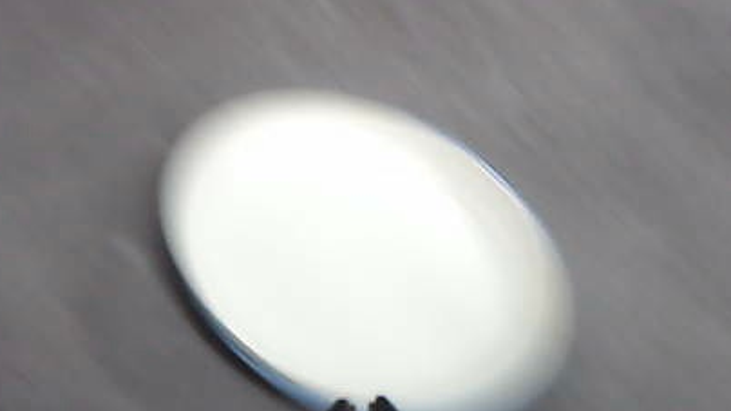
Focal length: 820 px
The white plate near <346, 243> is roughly 0.25 metres across.
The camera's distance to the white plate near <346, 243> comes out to 0.45 metres.
